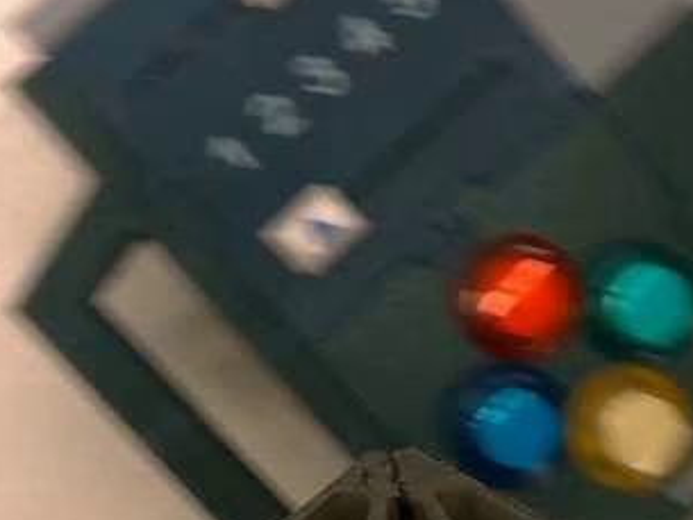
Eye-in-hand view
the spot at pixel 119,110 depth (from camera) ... 246 millimetres.
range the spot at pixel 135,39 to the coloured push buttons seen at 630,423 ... 159 millimetres.
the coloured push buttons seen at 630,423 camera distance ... 253 millimetres.
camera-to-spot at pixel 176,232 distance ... 248 millimetres.
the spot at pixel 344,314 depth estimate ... 252 millimetres.
